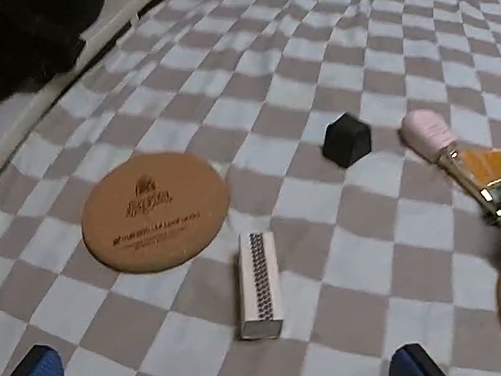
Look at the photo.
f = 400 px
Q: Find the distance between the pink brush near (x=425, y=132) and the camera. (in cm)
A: 25 cm
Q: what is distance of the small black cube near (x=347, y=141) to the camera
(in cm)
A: 25 cm
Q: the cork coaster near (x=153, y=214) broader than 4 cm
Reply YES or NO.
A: YES
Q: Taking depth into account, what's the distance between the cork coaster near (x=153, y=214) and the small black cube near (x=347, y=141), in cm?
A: 14 cm
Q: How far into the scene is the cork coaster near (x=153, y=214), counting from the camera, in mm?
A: 245 mm
